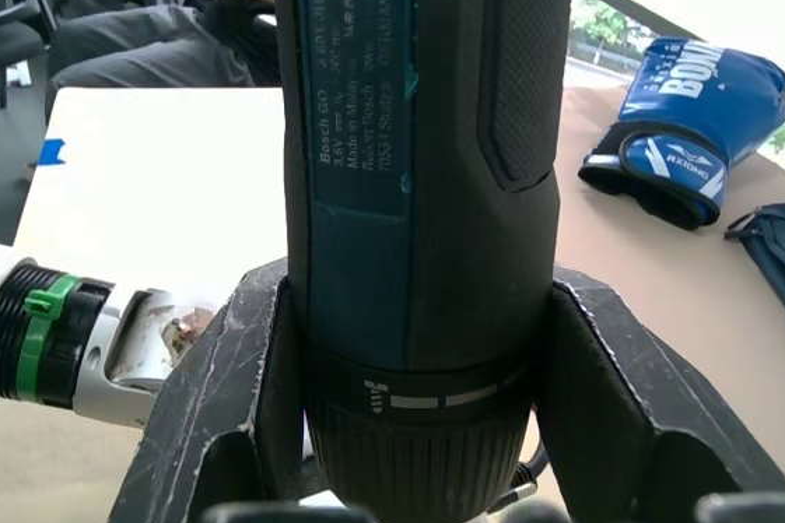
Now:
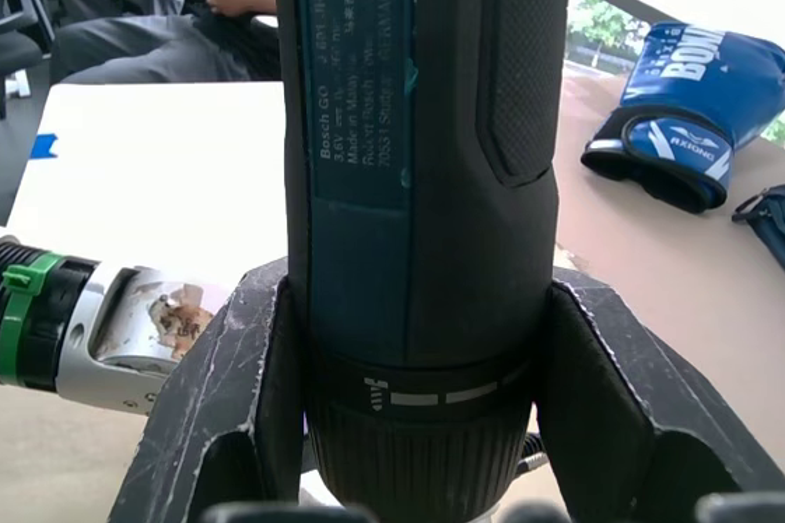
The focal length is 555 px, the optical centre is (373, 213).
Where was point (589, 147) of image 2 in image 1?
[587, 162]
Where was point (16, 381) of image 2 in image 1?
[34, 398]
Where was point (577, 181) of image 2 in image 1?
[574, 195]
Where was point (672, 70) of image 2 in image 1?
[670, 87]
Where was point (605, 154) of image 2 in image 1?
[602, 169]
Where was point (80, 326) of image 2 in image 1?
[97, 349]
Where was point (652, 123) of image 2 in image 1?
[649, 140]
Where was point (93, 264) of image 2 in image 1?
[108, 287]
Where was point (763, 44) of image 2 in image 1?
[760, 61]
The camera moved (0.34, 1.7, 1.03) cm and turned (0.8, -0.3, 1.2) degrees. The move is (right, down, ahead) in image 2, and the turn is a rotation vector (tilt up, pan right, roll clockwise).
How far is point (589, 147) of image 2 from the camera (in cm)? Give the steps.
In image 1: (587, 162)
Lens distortion: small
Corrected for the turn = (587, 162) rotated by (-0.8, 0.3, -1.2) degrees = (589, 165)
Shift in y = 165 - 147 = 18 px
Pixels from centre = 165 - 213 = -48 px
Depth = (focal length · move down - pixels from centre · move ahead) / shift = (555 · 1.7 - (-48) · 1.03) / 18 = (943.5 - (-49.44)) / 18 = 992.94 / 18 = 55.2 cm
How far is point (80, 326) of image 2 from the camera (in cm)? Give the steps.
In image 1: (97, 349)
Lens distortion: small
Corrected for the turn = (97, 349) rotated by (-0.8, 0.3, -1.2) degrees = (103, 363)
Shift in y = 363 - 326 = 37 px
Pixels from centre = 363 - 213 = 150 px
Depth = (focal length · move down - pixels from centre · move ahead) / shift = (555 · 1.7 - 150 · 1.03) / 37 = (943.5 - 154.5) / 37 = 789 / 37 = 21.3 cm
